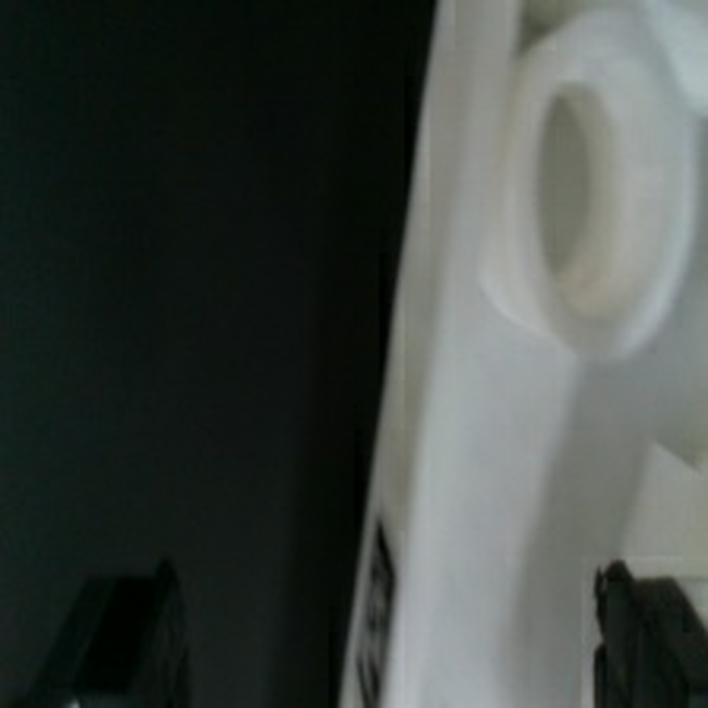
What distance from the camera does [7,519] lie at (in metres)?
0.11

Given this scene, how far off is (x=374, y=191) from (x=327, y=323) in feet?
0.06

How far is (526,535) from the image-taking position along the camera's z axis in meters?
0.12

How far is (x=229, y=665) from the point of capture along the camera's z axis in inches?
4.51

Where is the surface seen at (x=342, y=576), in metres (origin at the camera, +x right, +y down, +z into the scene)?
(-0.004, 0.030, 0.116)

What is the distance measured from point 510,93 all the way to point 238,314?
62mm

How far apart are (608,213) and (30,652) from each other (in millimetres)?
136

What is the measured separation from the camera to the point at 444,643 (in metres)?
0.12

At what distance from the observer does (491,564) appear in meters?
0.12

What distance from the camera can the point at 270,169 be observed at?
10.6cm

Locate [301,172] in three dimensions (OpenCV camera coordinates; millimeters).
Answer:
(-12, -21, 107)

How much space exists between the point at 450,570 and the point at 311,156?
0.06 metres

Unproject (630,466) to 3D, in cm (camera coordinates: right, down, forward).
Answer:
(6.5, 1.6, 12.1)

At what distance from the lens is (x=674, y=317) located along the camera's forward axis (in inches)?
4.69

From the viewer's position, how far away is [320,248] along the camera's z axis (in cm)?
10.9

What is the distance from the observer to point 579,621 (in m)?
0.12
